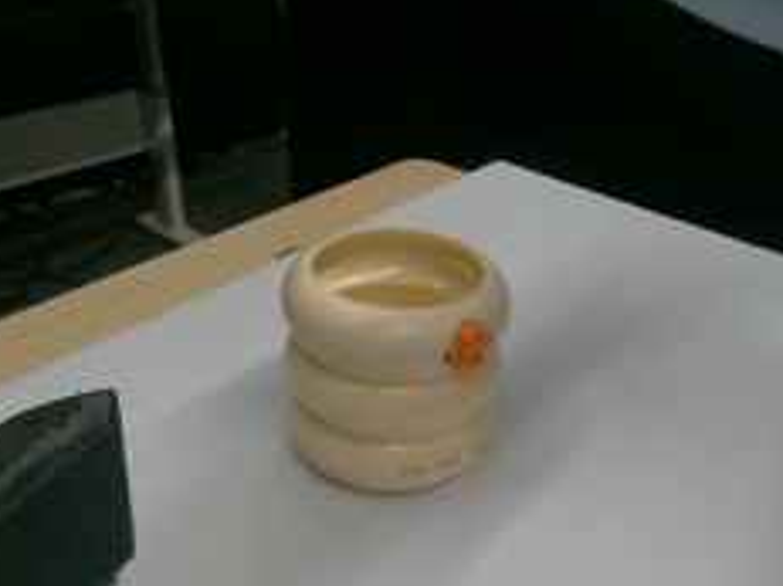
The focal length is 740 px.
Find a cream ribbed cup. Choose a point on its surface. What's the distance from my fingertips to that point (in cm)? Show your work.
Where the fingertips would meet: pixel (487, 411), depth ≈ 11.2 cm
Cream ribbed cup: pixel (391, 391), depth ≈ 31.1 cm
Forward = object depth − fingertip depth = 31.1 − 11.2 = 19.9 cm
Right of the fingertips ≈ -2.1 cm
Down from the fingertips ≈ 0.3 cm
Straight-line distance = √(forward² + right² + down²) = √(19.9² + (-2.1)² + 0.3²) = 20.0 cm
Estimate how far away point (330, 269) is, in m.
0.356
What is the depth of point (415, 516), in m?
0.341
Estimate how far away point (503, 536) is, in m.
0.335
